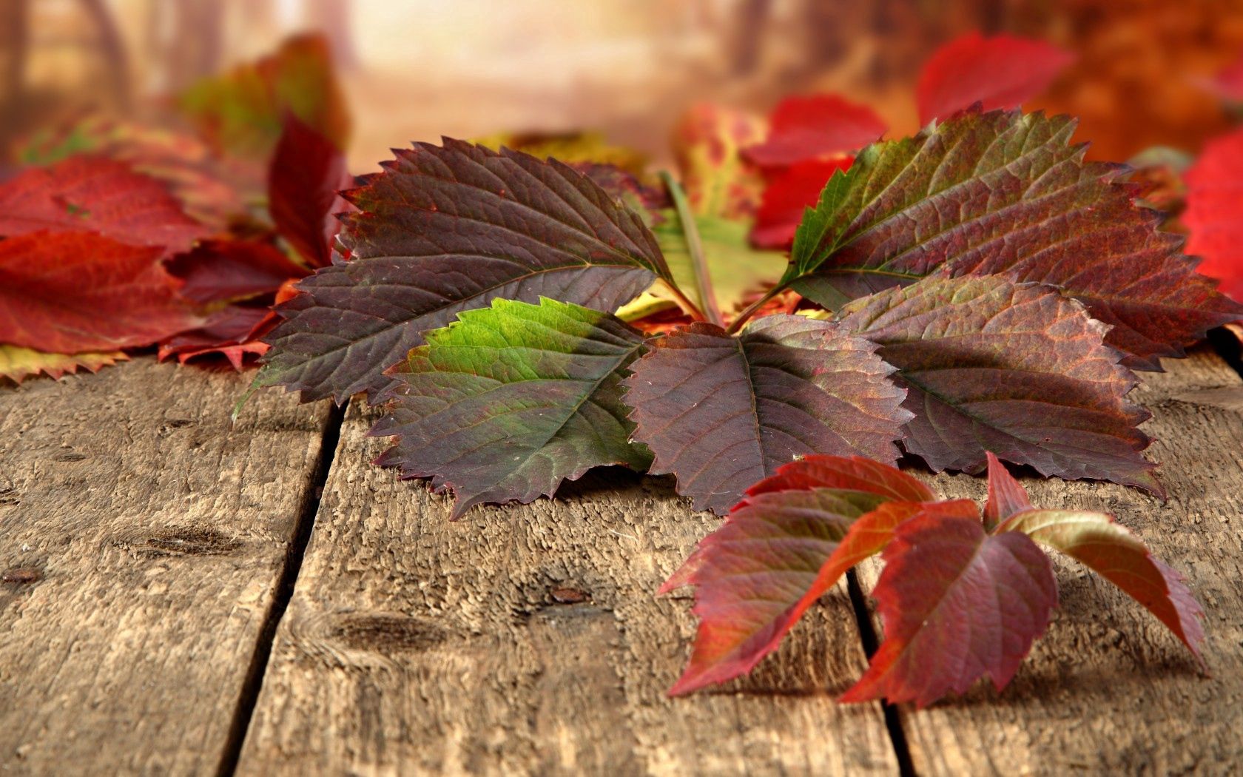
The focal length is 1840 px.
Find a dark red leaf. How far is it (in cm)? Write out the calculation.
Pixel: (453, 259)
Edges: (270, 337), (613, 199)
Apparent size = sqrt((613 - 270)**2 + (337 - 199)**2) = 370 px
True size ~ 10.2 cm
Depth = focal length * true size / apparent size = 1840 * 10.2 / 370 = 50.7 cm
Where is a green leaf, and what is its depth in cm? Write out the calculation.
Pixel: (513, 400)
Edges: (372, 433), (643, 348)
Apparent size = sqrt((643 - 372)**2 + (433 - 348)**2) = 284 px
True size ~ 7.4 cm
Depth = focal length * true size / apparent size = 1840 * 7.4 / 284 = 47.9 cm
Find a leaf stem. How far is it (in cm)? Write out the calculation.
Pixel: (694, 250)
Edges: (667, 170), (718, 325)
Apparent size = sqrt((718 - 667)**2 + (325 - 170)**2) = 163 px
True size ~ 5.4 cm
Depth = focal length * true size / apparent size = 1840 * 5.4 / 163 = 61.0 cm
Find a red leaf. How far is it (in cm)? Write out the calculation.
Pixel: (780, 568)
Edges: (670, 690), (899, 473)
Apparent size = sqrt((899 - 670)**2 + (690 - 473)**2) = 315 px
True size ~ 6.7 cm
Depth = focal length * true size / apparent size = 1840 * 6.7 / 315 = 39.1 cm
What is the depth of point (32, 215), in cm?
59.9
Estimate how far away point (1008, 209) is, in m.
0.50
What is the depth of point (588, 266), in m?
0.51
